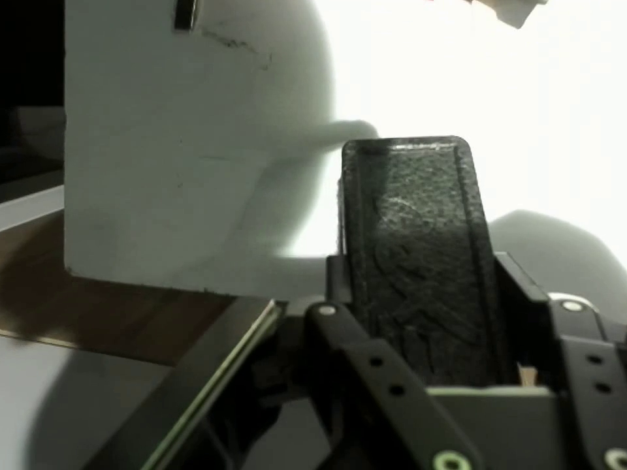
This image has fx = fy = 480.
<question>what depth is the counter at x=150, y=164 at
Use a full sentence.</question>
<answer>From the lens, the counter at x=150, y=164 is about 0.260 metres away.</answer>
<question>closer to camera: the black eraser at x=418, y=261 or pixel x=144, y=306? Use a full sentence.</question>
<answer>In the comparison between the black eraser at x=418, y=261 and pixel x=144, y=306, the closer to the camera is the black eraser at x=418, y=261.</answer>
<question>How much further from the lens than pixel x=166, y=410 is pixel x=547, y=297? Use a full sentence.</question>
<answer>Taking pixel x=166, y=410 as the reference, pixel x=547, y=297 is farther away by 0.039 metres.</answer>
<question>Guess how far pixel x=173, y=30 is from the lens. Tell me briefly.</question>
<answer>The camera sees pixel x=173, y=30 at a depth of 0.247 metres.</answer>
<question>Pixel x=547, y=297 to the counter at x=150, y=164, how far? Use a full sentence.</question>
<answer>Pixel x=547, y=297 and the counter at x=150, y=164 sit about 0.208 metres from each other.</answer>
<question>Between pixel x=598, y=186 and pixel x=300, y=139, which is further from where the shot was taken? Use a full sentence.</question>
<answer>Of pixel x=300, y=139 and pixel x=598, y=186, the one farther from the camera is pixel x=300, y=139.</answer>
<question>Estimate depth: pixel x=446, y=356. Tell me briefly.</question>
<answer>Pixel x=446, y=356 appears at a camera distance of 0.139 metres.</answer>
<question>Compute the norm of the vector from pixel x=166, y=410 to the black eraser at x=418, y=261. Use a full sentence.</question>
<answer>The Euclidean distance from pixel x=166, y=410 to the black eraser at x=418, y=261 measures 0.093 metres.</answer>
